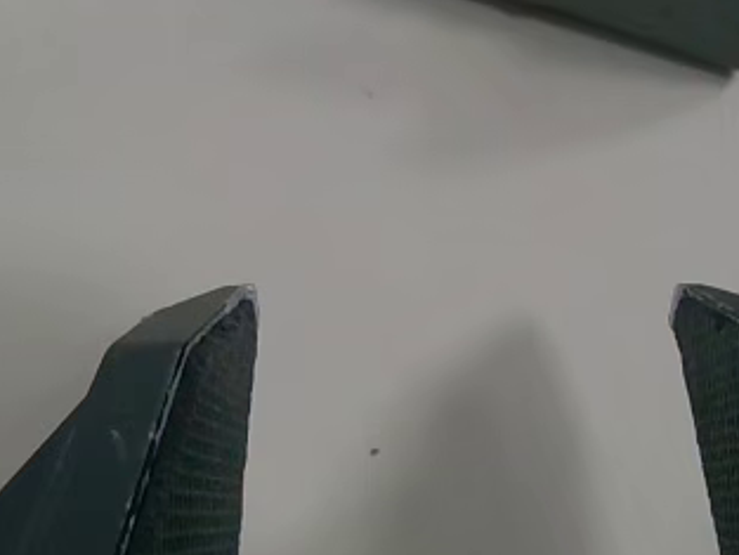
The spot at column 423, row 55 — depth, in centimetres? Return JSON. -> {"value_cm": 15.7}
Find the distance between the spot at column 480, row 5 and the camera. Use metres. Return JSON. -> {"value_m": 0.161}
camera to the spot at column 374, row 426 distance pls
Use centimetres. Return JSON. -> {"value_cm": 12.2}
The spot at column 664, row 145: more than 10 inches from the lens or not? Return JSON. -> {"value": false}
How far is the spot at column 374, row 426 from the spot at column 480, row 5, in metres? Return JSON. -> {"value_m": 0.080}
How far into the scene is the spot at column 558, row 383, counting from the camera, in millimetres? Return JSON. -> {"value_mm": 124}
